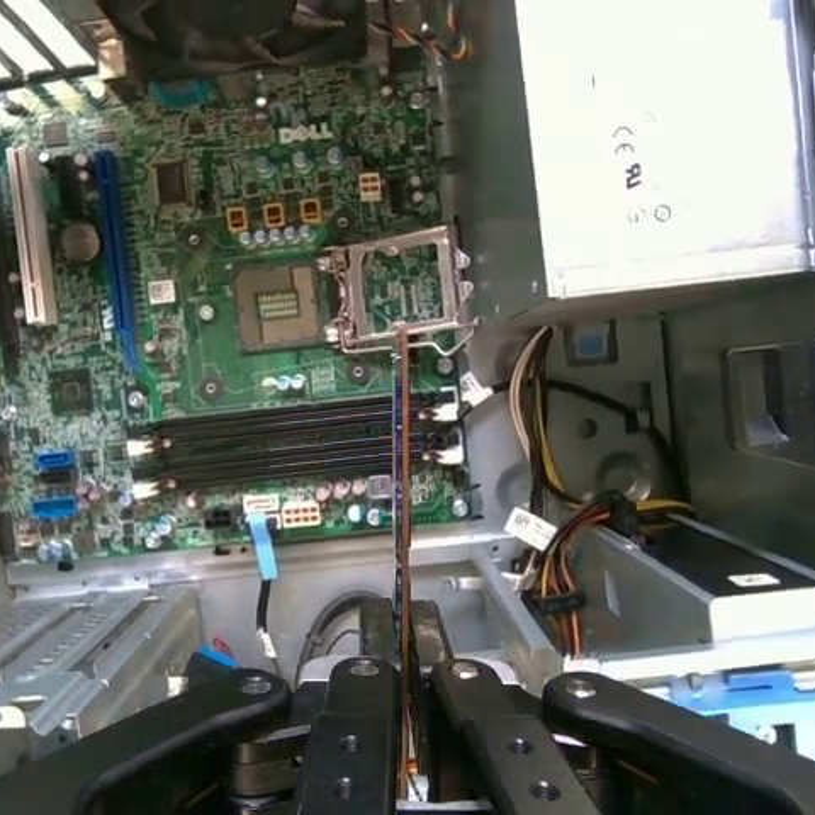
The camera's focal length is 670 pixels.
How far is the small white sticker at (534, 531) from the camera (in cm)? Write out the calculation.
Actual span ≈ 2.1 cm
Edges: (508, 518), (551, 539)
Span in pixels = √((551 - 508)² + (539 - 518)²) = 48 px
Depth = focal length × actual span / span in pixels = 670 × 2.1 / 48 = 29.3 cm
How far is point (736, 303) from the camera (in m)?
0.262
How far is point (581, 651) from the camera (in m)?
0.325
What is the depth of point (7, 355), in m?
0.335
